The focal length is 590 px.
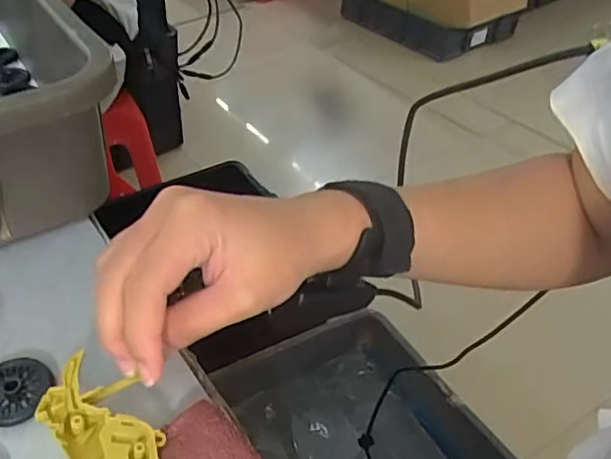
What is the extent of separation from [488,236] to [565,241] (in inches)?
1.81

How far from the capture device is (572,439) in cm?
116.0

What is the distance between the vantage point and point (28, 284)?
0.335m

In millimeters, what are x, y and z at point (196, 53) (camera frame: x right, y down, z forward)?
(-217, -338, 1163)

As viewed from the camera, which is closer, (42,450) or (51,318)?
(42,450)

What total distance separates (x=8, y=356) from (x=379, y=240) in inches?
8.06

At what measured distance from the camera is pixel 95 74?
0.316 m

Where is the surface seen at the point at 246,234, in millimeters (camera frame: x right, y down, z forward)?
(-27, 3, 263)

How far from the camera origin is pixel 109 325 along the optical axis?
0.246 metres

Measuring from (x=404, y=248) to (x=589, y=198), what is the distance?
11.9 cm

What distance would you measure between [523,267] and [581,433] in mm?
949

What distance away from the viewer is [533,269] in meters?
0.375

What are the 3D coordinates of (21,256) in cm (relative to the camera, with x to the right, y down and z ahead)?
(-17.8, 1.6, 34.7)

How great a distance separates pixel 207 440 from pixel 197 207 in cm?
10.3

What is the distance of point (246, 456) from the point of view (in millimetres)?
245

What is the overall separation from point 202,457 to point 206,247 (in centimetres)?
9.2

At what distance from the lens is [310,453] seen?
903mm

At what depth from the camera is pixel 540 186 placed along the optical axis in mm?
369

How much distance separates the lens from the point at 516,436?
3.773 ft
